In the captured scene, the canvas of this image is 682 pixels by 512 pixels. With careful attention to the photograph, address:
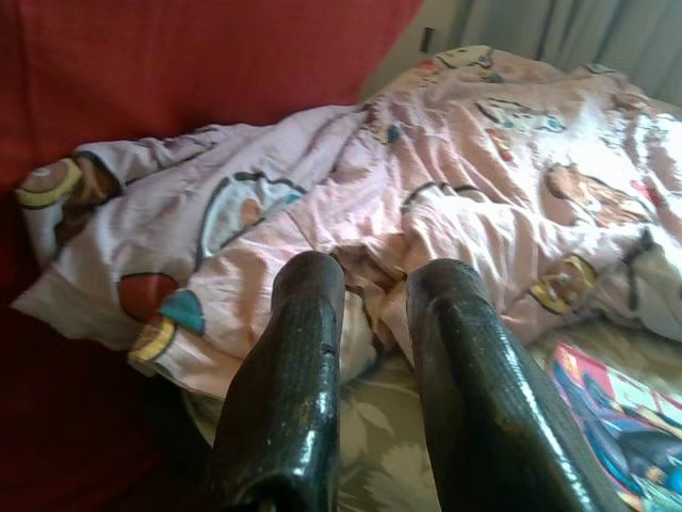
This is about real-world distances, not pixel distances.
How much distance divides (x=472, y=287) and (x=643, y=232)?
0.51m

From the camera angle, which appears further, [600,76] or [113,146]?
[600,76]

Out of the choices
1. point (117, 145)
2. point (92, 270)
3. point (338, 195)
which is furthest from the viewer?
point (338, 195)

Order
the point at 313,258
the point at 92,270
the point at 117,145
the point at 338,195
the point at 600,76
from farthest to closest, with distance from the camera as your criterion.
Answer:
the point at 600,76
the point at 338,195
the point at 117,145
the point at 92,270
the point at 313,258

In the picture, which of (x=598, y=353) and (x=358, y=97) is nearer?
(x=598, y=353)

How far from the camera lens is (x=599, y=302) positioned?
476 millimetres

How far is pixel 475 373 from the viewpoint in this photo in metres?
0.06

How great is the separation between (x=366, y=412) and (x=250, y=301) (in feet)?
0.50

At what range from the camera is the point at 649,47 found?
1273 mm

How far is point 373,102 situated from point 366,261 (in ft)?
1.70

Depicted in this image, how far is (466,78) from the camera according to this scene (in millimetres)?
1058

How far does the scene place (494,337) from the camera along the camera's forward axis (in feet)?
0.22

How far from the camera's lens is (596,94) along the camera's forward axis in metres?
1.07

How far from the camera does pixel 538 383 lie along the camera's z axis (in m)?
0.06

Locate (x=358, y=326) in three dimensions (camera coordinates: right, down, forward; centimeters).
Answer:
(1.4, 6.3, 38.8)

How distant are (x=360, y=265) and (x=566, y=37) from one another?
1.35m

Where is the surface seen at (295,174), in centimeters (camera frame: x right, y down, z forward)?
(-6.1, -10.7, 55.4)

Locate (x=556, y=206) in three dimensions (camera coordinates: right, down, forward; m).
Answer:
(0.335, -0.079, 0.666)

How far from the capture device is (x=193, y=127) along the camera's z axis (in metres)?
0.56

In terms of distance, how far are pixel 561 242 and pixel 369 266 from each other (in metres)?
0.22

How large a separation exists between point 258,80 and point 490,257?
384mm

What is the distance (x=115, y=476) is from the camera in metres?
0.71

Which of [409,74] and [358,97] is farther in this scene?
[409,74]
